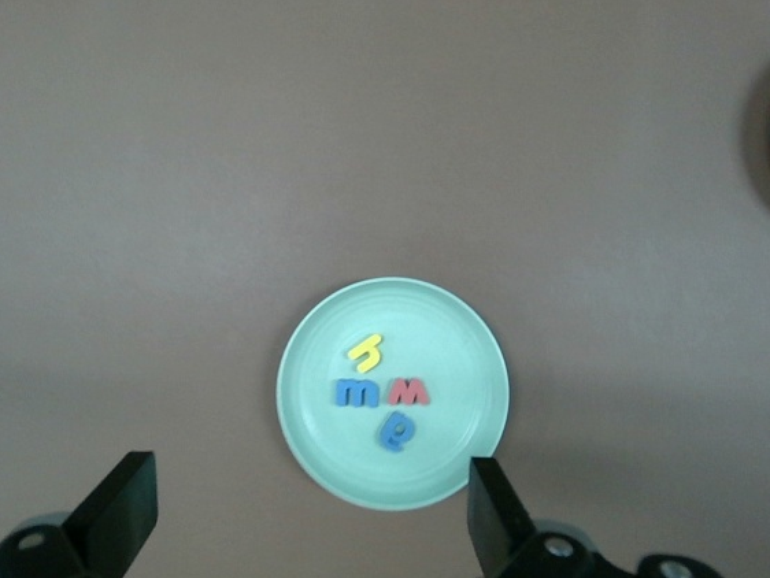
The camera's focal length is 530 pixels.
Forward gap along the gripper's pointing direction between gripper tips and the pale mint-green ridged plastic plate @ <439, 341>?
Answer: 31.6 cm
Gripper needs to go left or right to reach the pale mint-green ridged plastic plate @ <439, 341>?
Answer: Right
